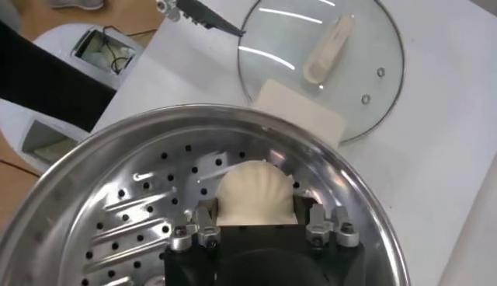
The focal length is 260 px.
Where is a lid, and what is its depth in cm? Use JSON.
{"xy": [320, 45], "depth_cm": 37.2}
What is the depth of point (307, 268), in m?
0.125
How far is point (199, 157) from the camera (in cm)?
25.6
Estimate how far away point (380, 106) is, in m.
0.429
